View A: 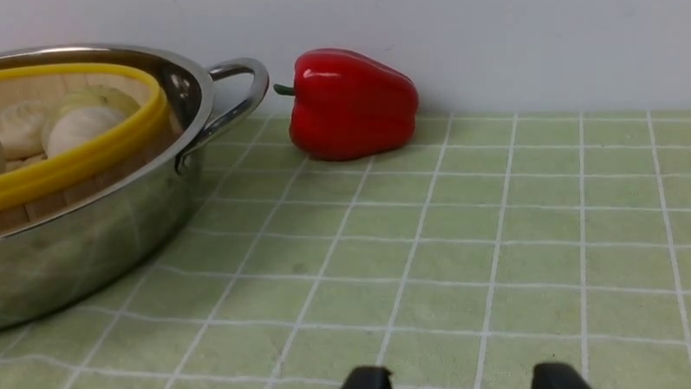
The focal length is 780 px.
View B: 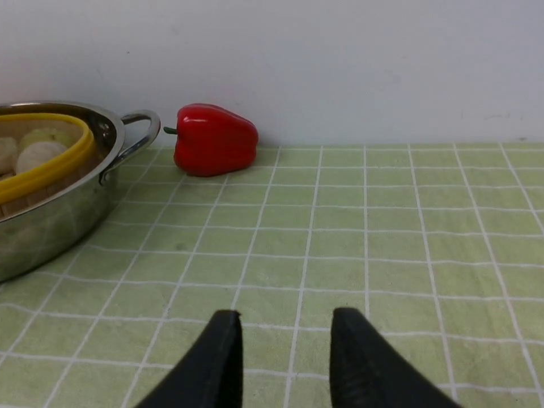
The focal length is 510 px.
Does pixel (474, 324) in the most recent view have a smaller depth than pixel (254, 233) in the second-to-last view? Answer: yes
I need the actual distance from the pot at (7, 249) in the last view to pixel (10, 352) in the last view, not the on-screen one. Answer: 3.0 inches
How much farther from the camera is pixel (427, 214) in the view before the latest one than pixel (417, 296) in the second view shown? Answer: 4.3 inches
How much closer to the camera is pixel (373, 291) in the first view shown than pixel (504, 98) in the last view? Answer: 4.7 inches
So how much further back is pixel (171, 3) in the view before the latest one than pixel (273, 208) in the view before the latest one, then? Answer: 3.9 inches
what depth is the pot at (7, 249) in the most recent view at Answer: 14.9 inches
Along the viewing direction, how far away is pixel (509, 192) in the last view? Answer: 18.6 inches
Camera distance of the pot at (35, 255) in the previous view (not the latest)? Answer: 15.4 inches
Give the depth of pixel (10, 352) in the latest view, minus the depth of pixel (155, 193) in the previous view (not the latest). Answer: -3.1 inches
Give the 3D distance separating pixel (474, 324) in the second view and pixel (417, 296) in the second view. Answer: 1.7 inches
